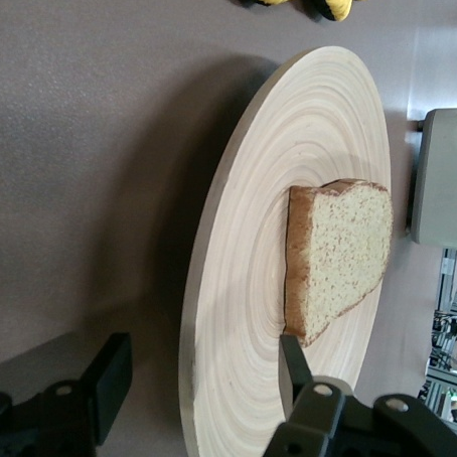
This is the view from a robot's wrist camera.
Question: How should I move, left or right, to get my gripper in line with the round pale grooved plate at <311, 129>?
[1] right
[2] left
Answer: 1

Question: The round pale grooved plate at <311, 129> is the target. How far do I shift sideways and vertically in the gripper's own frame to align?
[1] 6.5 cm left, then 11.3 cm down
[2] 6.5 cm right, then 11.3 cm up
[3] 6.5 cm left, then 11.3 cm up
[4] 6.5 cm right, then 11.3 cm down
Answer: 2

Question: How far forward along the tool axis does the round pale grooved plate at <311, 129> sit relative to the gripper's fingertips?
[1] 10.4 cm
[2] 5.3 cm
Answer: 1

